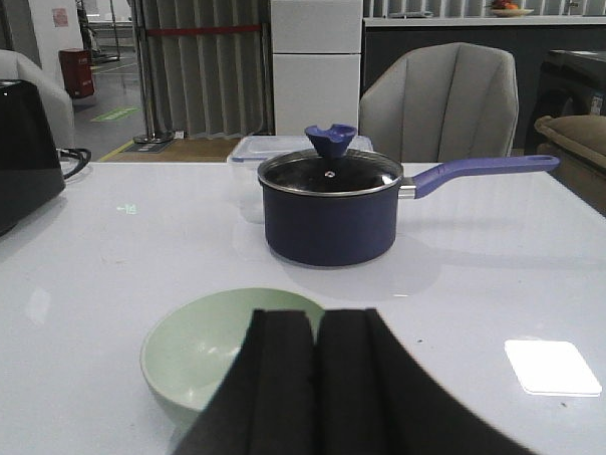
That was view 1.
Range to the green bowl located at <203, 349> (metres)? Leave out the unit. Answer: 0.407
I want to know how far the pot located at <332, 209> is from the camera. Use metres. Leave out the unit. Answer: 0.515
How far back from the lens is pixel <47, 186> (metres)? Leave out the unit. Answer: 0.704
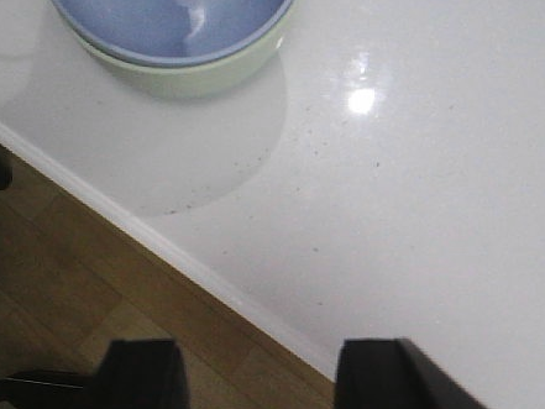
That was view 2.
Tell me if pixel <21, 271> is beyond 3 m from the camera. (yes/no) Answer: No
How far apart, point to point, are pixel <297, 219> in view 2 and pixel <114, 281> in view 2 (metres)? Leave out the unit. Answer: 0.868
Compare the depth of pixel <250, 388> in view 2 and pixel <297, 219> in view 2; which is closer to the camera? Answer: pixel <297, 219> in view 2
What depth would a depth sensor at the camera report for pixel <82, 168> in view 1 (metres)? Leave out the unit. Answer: 0.894
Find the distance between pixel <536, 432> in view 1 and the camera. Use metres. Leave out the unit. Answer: 0.338
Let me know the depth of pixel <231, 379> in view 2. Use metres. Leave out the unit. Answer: 1.048
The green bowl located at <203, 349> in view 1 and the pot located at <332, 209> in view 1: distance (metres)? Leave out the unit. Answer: 0.195
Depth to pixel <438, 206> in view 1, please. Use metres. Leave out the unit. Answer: 0.717
